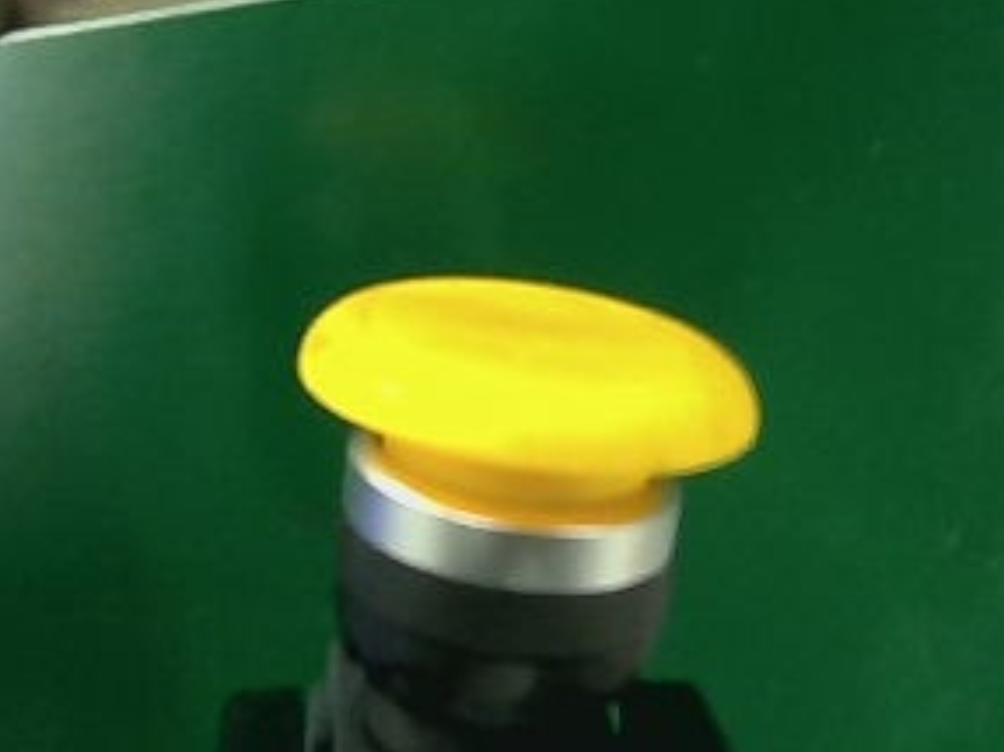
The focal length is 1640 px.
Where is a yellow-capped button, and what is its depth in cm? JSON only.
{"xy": [522, 403], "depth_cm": 12.9}
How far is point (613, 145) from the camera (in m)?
0.212
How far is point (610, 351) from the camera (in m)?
0.134
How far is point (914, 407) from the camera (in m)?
0.219
